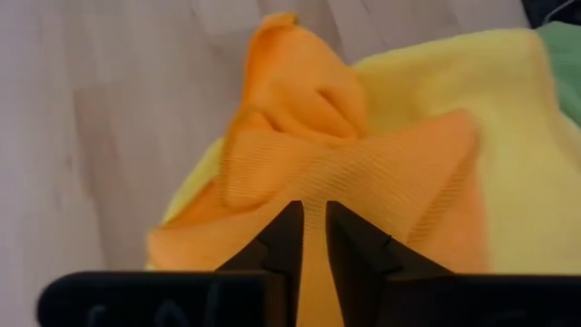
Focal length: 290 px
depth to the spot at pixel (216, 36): 8.2 in
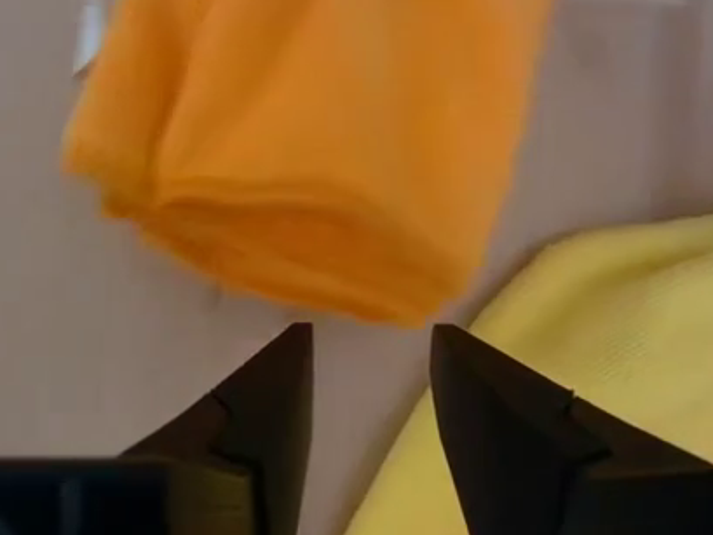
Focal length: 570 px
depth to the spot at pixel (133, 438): 6.3 in
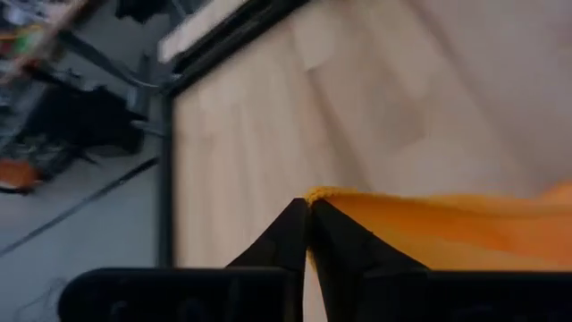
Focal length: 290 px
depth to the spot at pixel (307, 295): 10.7 in
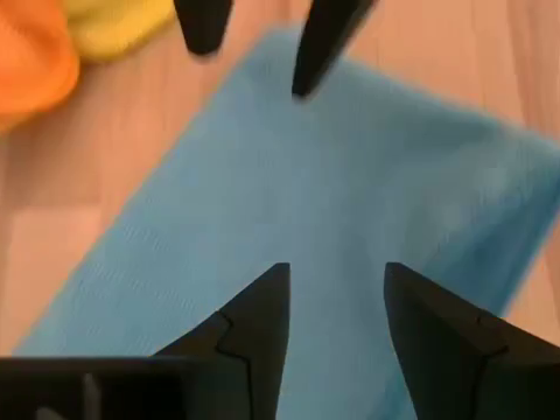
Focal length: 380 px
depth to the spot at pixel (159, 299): 6.8 in
